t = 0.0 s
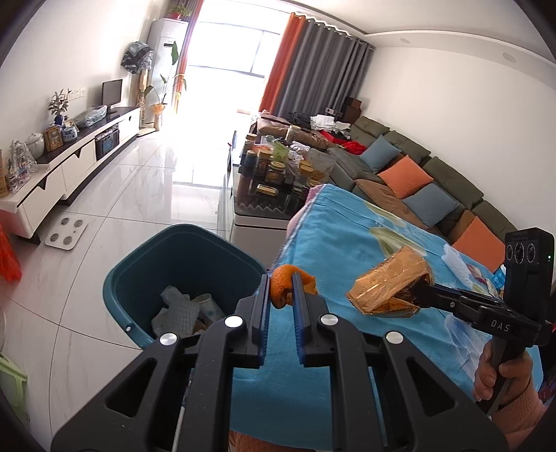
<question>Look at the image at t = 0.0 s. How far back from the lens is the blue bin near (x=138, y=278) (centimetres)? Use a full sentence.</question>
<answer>The blue bin near (x=138, y=278) sits 26 cm from the camera.</answer>
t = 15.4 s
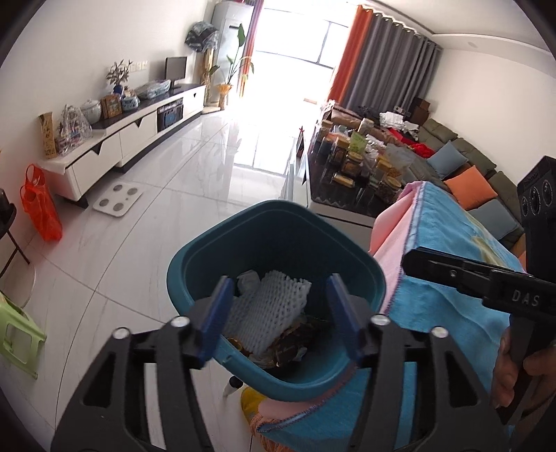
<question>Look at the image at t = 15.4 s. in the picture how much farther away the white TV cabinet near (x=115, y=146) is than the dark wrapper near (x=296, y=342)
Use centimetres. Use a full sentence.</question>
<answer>Subtracting the depth of the dark wrapper near (x=296, y=342) from that of the white TV cabinet near (x=115, y=146) gives 80 cm.</answer>
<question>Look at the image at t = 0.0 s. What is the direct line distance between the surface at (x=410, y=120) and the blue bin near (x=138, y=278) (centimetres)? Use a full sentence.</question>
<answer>The surface at (x=410, y=120) and the blue bin near (x=138, y=278) are 283 cm apart.</answer>
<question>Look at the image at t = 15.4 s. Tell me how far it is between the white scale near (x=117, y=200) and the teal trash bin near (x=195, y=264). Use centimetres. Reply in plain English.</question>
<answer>Straight-line distance, the white scale near (x=117, y=200) to the teal trash bin near (x=195, y=264): 123 cm.</answer>
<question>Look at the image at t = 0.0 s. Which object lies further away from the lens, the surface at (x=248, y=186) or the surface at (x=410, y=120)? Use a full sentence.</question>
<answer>Seen from the camera, of the surface at (x=248, y=186) and the surface at (x=410, y=120) the further one is the surface at (x=410, y=120).</answer>
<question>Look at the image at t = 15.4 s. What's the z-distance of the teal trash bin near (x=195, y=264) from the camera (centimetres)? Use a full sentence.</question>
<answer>The teal trash bin near (x=195, y=264) sits 18 cm from the camera.</answer>
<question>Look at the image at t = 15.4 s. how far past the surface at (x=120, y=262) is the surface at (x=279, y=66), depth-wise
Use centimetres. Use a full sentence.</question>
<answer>The distance from the camera to the surface at (x=279, y=66) exceeds that to the surface at (x=120, y=262) by 217 cm.</answer>
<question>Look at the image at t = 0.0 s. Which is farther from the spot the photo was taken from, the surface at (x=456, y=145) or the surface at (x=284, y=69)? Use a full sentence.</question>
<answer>Looking at the surface at (x=456, y=145) and the surface at (x=284, y=69), the one further back is the surface at (x=284, y=69).</answer>
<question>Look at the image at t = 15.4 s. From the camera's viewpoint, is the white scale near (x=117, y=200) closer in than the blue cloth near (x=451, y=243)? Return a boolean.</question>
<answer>False</answer>
